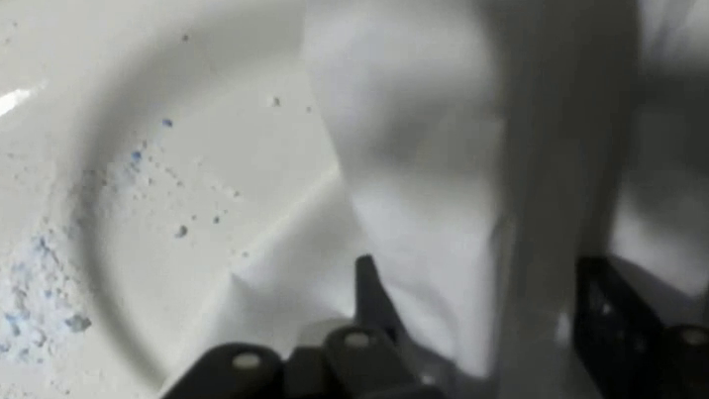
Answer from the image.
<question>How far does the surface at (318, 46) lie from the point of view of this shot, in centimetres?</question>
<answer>The depth is 14.9 cm.</answer>
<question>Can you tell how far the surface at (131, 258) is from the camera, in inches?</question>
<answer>It's roughly 6.5 in from the lens.</answer>
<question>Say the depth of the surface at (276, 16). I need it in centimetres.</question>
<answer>Depth: 15.5 cm.</answer>
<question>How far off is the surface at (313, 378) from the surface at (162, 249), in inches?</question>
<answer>It comes to 2.3 in.</answer>
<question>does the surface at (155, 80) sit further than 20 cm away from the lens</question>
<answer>No</answer>
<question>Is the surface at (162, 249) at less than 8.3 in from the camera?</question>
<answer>Yes</answer>
